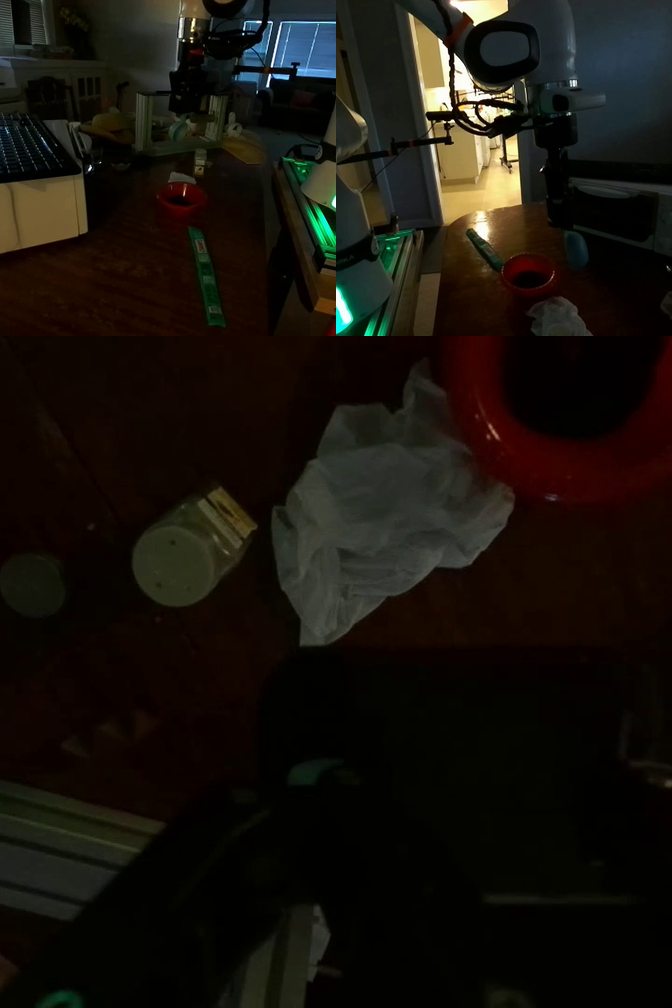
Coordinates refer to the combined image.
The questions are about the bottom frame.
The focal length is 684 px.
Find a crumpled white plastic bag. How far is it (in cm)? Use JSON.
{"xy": [384, 513], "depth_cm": 40.7}
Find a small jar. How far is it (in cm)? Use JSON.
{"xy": [174, 565], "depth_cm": 32.8}
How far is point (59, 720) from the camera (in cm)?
48.4
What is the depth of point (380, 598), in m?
0.433
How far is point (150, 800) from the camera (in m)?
0.509
